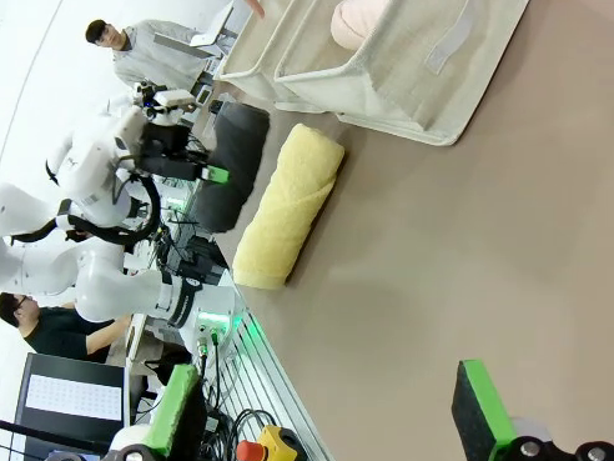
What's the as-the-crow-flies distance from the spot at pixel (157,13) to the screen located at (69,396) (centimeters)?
427.3
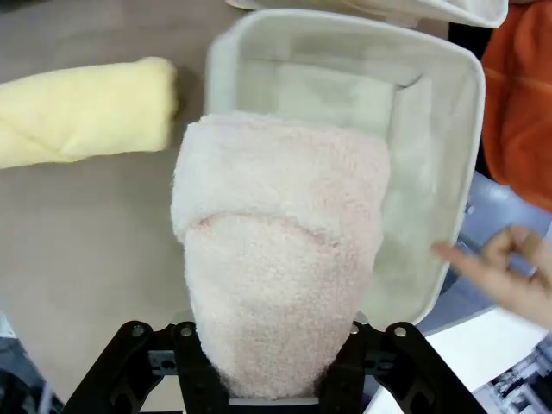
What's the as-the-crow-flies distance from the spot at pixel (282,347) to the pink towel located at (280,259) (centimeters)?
2.7
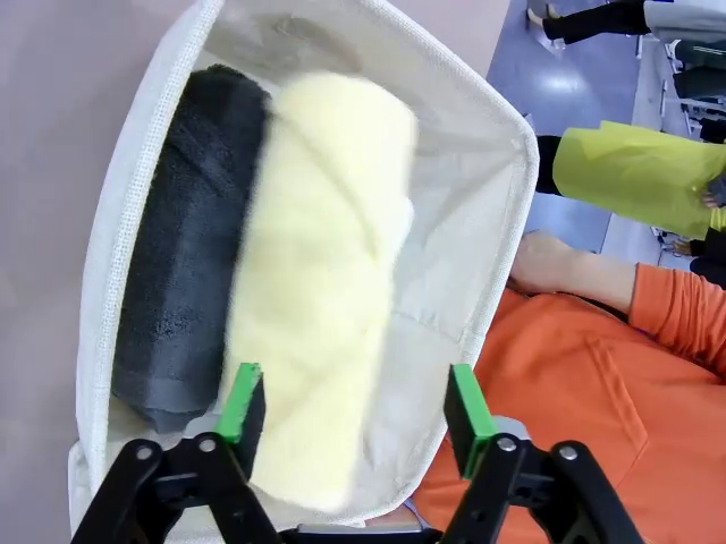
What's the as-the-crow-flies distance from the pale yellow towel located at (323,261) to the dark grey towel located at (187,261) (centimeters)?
7.0
